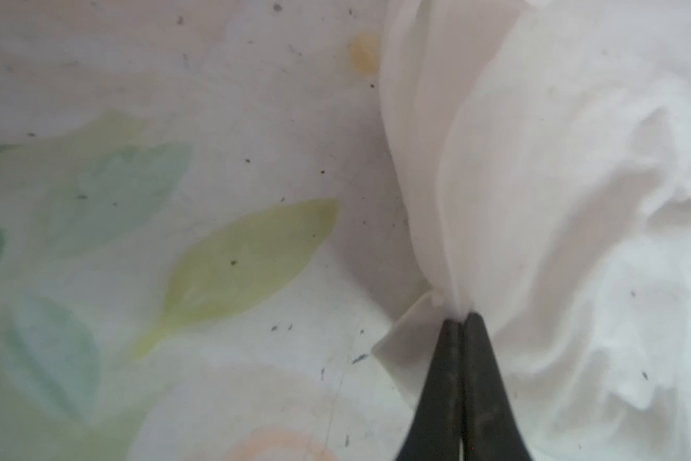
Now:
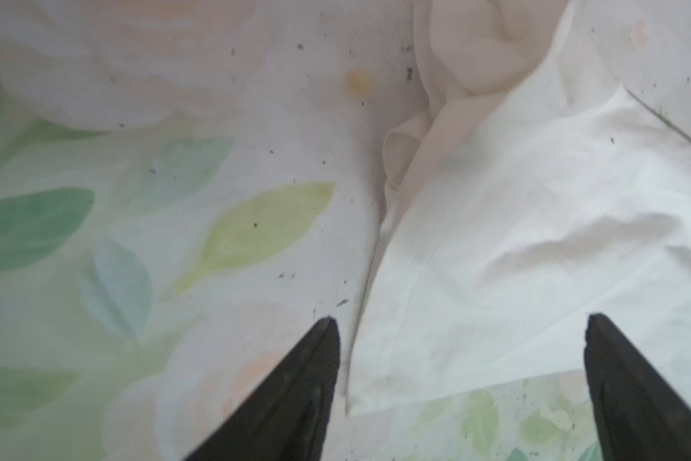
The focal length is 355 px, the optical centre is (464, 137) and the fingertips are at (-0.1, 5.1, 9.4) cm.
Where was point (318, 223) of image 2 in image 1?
[320, 255]
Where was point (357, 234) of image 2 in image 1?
[374, 268]
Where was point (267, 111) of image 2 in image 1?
[237, 103]
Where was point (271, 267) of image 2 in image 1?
[259, 317]
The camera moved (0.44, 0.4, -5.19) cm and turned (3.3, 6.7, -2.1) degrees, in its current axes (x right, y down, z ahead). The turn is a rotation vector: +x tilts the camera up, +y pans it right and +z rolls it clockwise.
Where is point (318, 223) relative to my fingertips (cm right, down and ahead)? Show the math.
Same point in image 1: (320, 255)
Lens distortion: small
Without the rotation = (320, 255) rotated by (-3.3, -6.7, 2.1) degrees = (260, 279)
Parallax in x = 260 - 318 = -58 px
Pixels from centre = 260 - 464 = -204 px
Depth = (focal length · move right - pixels from centre · move ahead) / parallax = (355 · 0.44 - (-204) · (-5.19)) / (-58) = (156.2 - 1058.76) / (-58) = -902.56 / (-58) = 15.6 cm
Right of the camera ≈ -6.4 cm
Down from the camera ≈ 3.5 cm
Offset = (right, down, depth) - fingertips = (-6.4, 3.5, 15.6) - (-0.1, 5.1, 9.4) = (-6.3, -1.6, 6.2) cm
Would the fingertips close on that exact spot? no
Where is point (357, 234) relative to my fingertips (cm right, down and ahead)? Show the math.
Same point in image 1: (374, 268)
Lens distortion: small
Without the rotation = (374, 268) rotated by (-3.3, -6.7, 2.1) degrees = (320, 293)
Parallax in y = 293 - 234 = 59 px
Pixels from centre = 293 - 137 = 156 px
Depth = (focal length · move down - pixels from centre · move ahead) / parallax = (355 · 0.4 - 156 · (-5.19)) / 59 = (142 - (-809.64)) / 59 = 951.64 / 59 = 16.1 cm
Right of the camera ≈ -4.9 cm
Down from the camera ≈ 4.1 cm
Offset = (right, down, depth) - fingertips = (-4.9, 4.1, 16.1) - (-0.1, 5.1, 9.4) = (-4.8, -1.0, 6.7) cm
Would the fingertips close on that exact spot? no
